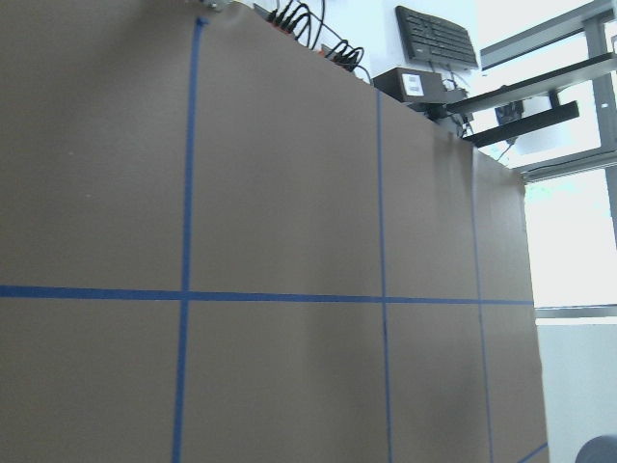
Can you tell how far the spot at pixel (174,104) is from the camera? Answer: 52.9 cm
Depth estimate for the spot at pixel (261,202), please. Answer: 60.6 cm
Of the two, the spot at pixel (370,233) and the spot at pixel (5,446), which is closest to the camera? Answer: the spot at pixel (5,446)
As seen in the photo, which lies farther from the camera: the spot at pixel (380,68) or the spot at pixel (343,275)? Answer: the spot at pixel (380,68)
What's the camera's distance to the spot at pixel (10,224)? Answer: 39.0 cm
